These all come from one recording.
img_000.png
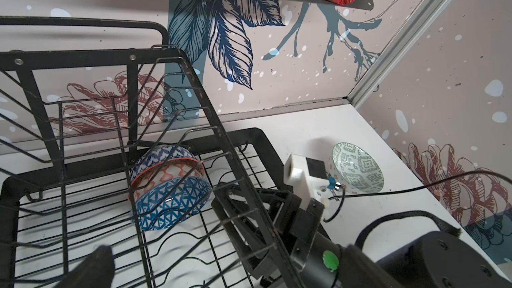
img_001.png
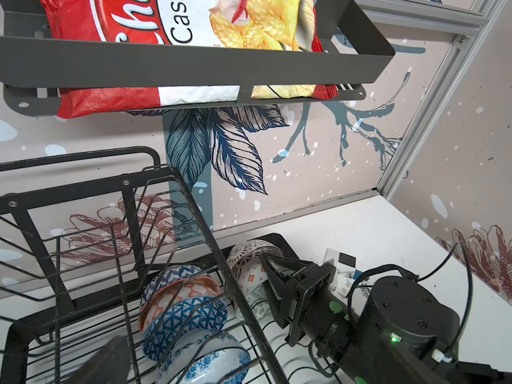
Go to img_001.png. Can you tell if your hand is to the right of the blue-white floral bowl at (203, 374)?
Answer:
yes
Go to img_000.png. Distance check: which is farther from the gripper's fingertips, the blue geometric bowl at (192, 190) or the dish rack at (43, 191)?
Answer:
dish rack
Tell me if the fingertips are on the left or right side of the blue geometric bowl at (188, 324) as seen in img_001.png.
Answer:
right
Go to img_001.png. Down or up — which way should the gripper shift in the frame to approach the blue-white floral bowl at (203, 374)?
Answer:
down
